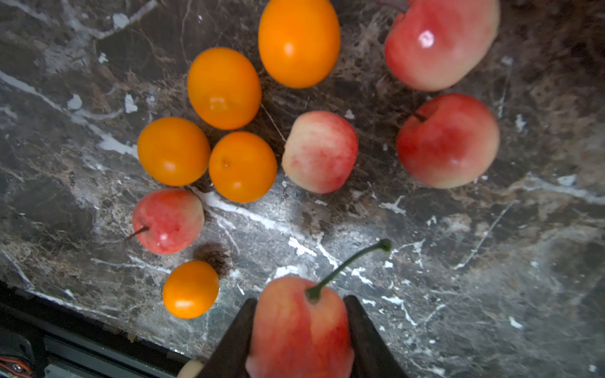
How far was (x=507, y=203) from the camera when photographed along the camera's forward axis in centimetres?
11.2

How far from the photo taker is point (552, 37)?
90 mm

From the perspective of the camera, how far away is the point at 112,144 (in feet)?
0.445

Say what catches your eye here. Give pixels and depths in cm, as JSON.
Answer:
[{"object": "green stem", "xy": [344, 265], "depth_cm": 10.9}]

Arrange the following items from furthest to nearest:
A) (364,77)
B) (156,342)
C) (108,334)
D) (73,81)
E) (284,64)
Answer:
(108,334) → (156,342) → (73,81) → (364,77) → (284,64)

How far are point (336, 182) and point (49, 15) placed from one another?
7.08 inches

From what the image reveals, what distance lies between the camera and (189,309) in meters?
0.129

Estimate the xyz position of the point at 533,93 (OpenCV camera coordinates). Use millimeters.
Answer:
(105, -41, 96)

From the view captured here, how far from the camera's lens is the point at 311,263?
0.463 ft

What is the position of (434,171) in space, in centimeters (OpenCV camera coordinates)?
(5.2, -0.7, 8.4)

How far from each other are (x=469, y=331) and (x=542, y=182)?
0.097 m

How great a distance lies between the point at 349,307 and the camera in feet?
0.284

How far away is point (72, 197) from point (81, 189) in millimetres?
12

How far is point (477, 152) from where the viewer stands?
0.254 ft

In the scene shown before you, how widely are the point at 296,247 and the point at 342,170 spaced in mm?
70

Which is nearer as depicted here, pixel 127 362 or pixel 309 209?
pixel 309 209

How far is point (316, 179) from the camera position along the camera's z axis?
0.294 feet

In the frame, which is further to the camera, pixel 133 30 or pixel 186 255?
pixel 186 255
